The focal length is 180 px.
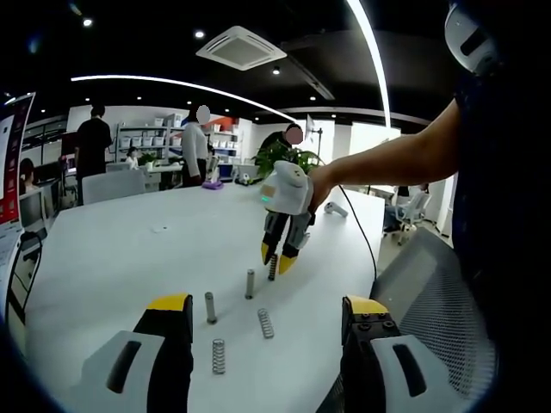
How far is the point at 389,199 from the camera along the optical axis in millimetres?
2987

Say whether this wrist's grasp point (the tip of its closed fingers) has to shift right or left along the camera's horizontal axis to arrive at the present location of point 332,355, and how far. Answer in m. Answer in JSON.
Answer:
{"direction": "right", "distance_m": 0.084}

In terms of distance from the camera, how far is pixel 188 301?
0.317 feet

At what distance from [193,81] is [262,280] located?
506.9 cm

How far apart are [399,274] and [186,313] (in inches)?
15.55

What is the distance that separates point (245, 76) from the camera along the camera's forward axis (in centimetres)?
352.6

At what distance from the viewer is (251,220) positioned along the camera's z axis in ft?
2.302

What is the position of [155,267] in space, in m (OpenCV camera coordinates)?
(-0.260, 0.119, 0.339)

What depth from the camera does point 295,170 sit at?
0.806ft

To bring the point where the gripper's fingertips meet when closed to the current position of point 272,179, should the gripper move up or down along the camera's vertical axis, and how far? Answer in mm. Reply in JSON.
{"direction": "up", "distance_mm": 109}

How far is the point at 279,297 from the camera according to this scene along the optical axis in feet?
1.029

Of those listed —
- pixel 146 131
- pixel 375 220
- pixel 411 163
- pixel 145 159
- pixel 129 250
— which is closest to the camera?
pixel 411 163

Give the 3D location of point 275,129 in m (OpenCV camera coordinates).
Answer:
(0.195, -3.228, 6.406)

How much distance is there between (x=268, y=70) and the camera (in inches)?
126.23

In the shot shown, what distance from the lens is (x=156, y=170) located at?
2.954 meters

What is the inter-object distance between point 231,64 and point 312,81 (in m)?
2.155

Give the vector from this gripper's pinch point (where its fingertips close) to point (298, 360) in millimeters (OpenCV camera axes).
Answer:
(34, 138, 69)

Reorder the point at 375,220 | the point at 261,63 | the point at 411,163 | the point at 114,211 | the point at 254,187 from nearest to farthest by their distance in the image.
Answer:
the point at 411,163, the point at 114,211, the point at 375,220, the point at 254,187, the point at 261,63

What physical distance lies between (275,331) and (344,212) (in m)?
0.755

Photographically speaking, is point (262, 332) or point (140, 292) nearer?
point (262, 332)

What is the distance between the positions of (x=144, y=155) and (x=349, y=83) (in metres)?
4.902

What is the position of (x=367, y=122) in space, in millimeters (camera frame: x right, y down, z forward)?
(3065, -2916, 4666)

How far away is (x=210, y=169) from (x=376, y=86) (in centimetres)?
412.8

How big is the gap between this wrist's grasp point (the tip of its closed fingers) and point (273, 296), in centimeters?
22.0

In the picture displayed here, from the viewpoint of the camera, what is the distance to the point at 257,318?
0.257 m

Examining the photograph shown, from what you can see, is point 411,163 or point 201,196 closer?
point 411,163

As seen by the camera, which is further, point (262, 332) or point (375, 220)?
point (375, 220)
